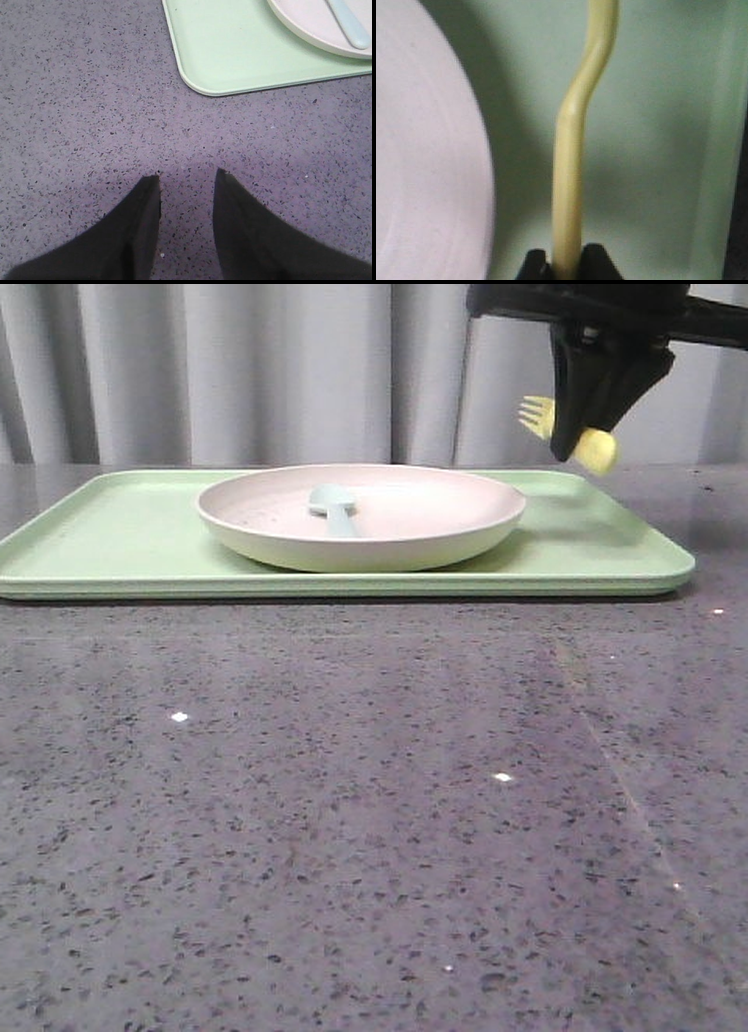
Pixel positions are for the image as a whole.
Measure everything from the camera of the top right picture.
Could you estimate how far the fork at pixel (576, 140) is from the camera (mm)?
112 millimetres.
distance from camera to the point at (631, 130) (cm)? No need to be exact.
17 centimetres.
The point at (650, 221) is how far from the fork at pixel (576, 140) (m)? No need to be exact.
0.07 metres.
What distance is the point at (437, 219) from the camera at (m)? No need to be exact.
0.17 metres.
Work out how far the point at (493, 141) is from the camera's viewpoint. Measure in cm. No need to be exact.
17 centimetres.
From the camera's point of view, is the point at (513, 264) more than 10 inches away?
No.
